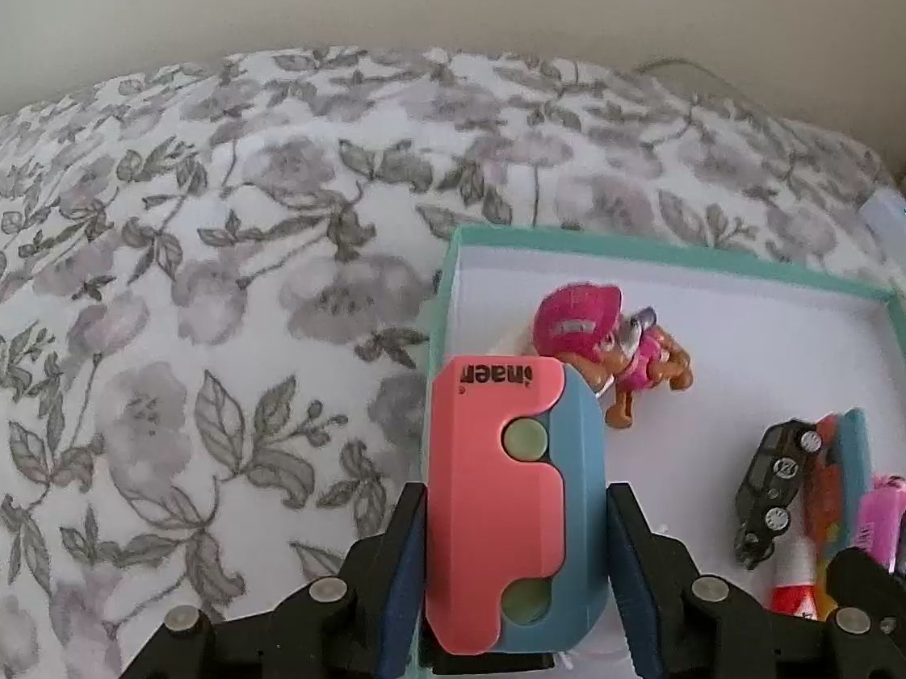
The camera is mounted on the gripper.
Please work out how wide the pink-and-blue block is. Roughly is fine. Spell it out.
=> four centimetres
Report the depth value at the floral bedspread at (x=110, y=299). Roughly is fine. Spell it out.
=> twenty-three centimetres
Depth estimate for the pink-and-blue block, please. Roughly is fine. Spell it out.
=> eleven centimetres
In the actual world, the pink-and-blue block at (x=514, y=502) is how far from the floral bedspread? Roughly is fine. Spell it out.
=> twenty-nine centimetres
